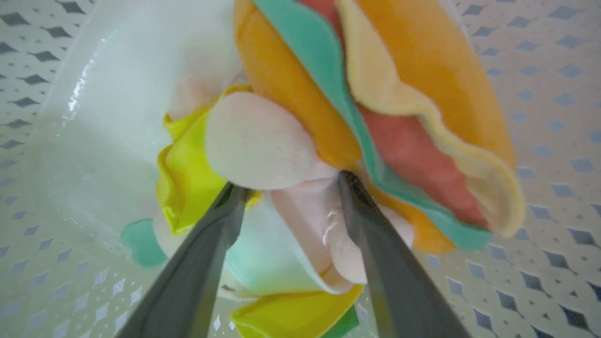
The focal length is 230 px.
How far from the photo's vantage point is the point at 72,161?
13.5 cm

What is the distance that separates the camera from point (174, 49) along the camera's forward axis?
118 mm

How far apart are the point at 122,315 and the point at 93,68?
144 mm

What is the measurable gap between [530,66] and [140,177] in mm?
213

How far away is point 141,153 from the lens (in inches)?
5.47

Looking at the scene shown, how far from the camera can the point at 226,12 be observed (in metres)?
0.114

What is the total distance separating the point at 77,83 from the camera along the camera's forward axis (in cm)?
11.8

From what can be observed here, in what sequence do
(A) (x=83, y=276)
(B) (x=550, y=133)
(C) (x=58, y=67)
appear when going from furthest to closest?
1. (A) (x=83, y=276)
2. (C) (x=58, y=67)
3. (B) (x=550, y=133)

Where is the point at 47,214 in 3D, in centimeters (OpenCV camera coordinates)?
(-15.0, 3.1, 13.2)

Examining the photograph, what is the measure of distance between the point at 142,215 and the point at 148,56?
10.3cm

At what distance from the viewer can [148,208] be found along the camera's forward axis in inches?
6.08

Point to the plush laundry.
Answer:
[356, 107]

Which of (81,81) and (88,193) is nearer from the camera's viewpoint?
(81,81)

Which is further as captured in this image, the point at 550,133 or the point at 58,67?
the point at 58,67

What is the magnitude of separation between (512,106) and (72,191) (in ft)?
0.822

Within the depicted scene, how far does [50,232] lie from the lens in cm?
13.1

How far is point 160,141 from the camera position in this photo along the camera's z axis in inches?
5.39

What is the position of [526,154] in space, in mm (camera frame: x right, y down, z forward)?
(103, -4, 97)
